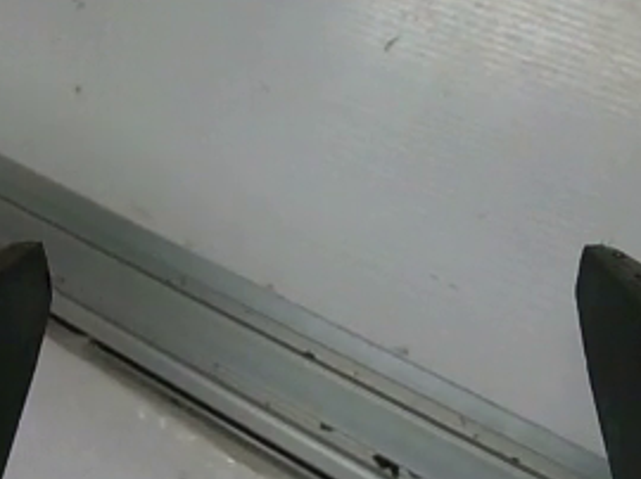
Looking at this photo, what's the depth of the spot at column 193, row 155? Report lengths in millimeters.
394mm.
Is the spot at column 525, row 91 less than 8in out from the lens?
Nope.
